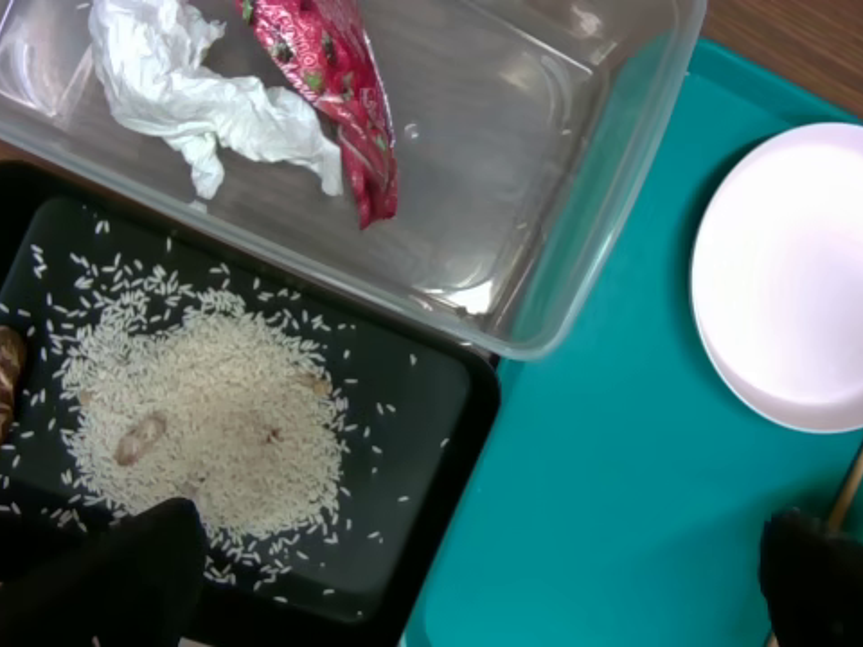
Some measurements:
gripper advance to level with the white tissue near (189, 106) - 0.216 m
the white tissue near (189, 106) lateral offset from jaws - 0.139 m left
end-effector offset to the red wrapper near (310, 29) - 0.086 m left, 0.077 m up, 0.245 m forward
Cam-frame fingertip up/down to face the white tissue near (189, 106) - up
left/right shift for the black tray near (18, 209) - 0.236 m left
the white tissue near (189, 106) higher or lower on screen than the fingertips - higher
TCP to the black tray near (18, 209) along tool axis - 0.216 m
